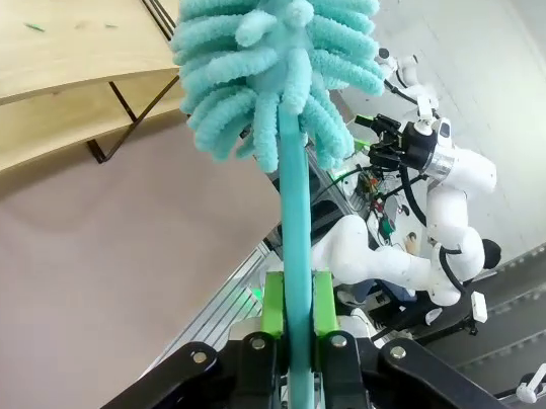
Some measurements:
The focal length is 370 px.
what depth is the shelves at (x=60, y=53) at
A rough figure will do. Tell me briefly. The distance from the camera to the shelves at (x=60, y=53) is 0.4m.
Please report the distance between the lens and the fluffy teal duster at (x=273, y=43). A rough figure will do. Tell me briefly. The distance between the lens and the fluffy teal duster at (x=273, y=43) is 0.1m.
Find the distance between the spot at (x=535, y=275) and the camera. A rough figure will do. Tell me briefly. The spot at (x=535, y=275) has a depth from the camera of 3.0m.
